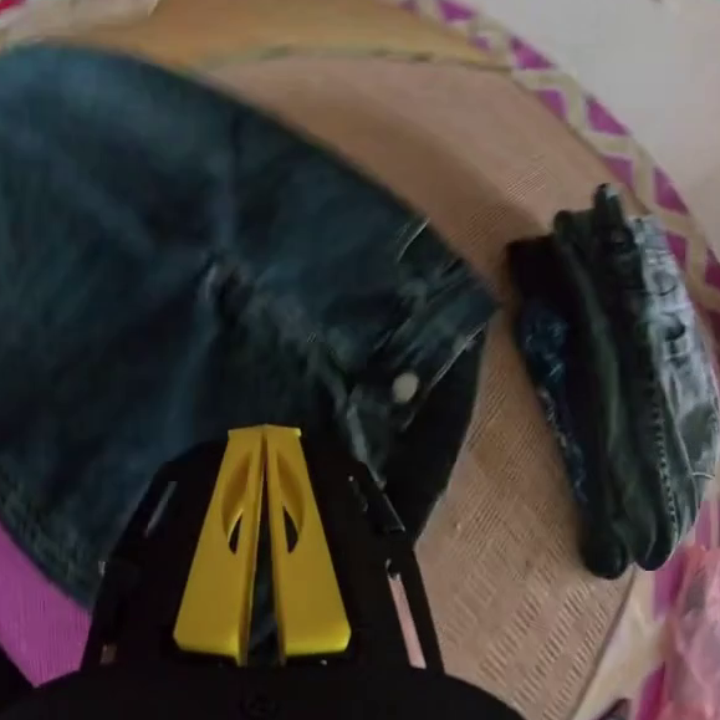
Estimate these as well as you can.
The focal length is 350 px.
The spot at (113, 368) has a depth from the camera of 22.3cm.
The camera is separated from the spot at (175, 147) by 35.5cm.
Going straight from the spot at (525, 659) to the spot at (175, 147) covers 68.7cm.
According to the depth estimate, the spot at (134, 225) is 28.3cm from the camera.
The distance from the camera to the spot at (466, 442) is 34.0cm.
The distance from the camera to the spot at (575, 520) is 35.9cm.
